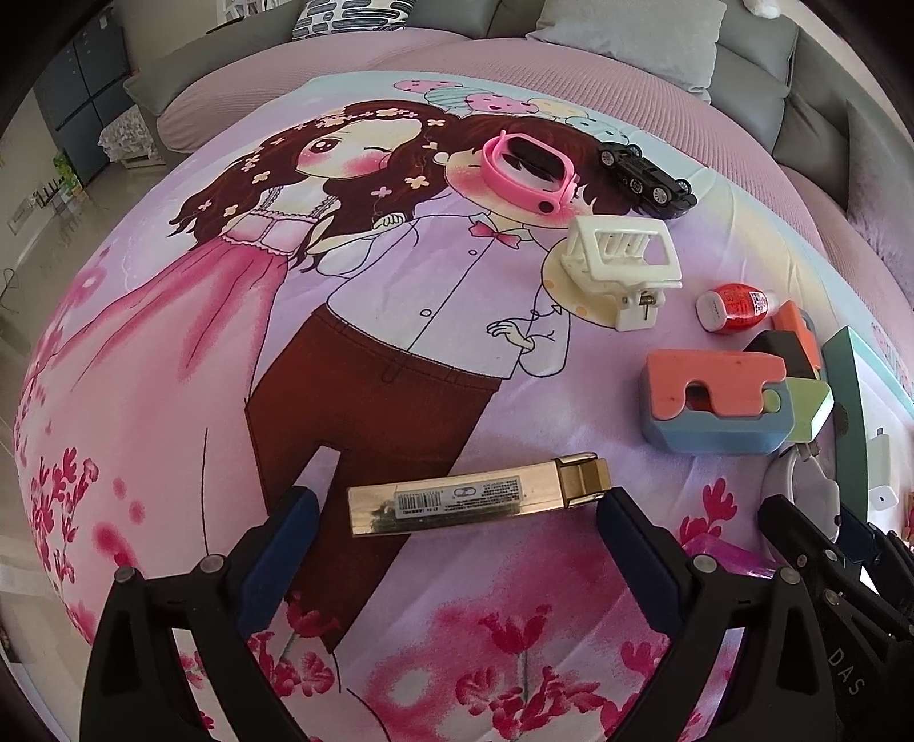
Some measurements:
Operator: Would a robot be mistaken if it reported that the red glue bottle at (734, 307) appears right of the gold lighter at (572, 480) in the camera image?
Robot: No
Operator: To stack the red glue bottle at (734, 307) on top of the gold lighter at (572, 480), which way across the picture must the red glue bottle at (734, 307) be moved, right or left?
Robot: Left
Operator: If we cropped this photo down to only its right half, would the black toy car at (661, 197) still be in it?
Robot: Yes
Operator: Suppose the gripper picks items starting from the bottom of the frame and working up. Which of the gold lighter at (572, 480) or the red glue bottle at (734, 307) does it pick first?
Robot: The gold lighter
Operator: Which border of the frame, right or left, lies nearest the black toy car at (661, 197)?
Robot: Right
